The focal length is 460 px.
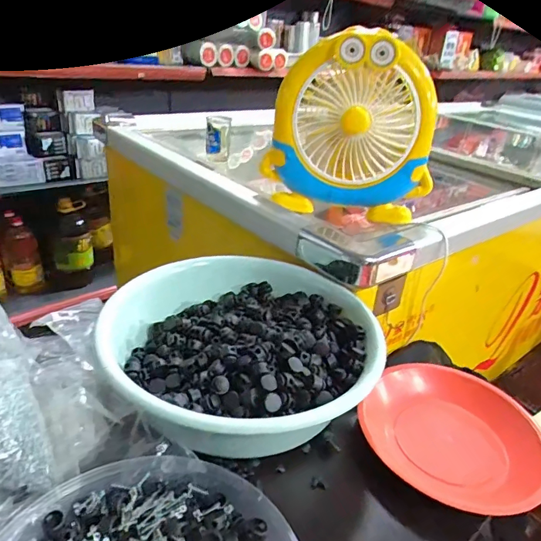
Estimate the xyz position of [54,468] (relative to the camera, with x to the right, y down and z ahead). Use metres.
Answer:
(-0.189, 0.173, 0.399)

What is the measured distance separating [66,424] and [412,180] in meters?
0.58

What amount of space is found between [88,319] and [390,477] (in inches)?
13.76

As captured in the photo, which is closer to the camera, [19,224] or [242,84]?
[19,224]

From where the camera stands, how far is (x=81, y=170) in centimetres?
178.8

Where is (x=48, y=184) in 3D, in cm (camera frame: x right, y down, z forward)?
(-84.3, -32.7, 173.6)

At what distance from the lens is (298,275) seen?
60.6 cm

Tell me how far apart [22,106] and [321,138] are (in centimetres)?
149.7

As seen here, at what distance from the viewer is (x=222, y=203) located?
30.51 inches

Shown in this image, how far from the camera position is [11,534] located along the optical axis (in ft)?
1.11

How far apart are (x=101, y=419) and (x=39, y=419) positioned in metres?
0.06

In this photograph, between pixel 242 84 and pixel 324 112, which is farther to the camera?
pixel 242 84

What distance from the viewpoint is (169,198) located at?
971 mm

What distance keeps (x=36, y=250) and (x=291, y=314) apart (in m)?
1.63

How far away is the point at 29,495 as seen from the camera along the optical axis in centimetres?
37.3

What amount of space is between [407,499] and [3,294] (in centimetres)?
179.7

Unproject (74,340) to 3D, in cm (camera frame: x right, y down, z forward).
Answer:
(-20.7, 7.4, 48.3)

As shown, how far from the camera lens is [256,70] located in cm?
206.8

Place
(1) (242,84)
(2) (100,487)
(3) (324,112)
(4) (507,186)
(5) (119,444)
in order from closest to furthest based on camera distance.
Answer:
(2) (100,487) < (5) (119,444) < (3) (324,112) < (4) (507,186) < (1) (242,84)

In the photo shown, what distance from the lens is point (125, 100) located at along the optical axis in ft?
6.56

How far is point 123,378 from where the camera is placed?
405 millimetres

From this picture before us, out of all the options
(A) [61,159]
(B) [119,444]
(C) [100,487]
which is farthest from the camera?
(A) [61,159]

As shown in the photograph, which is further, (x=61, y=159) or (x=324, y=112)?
(x=61, y=159)
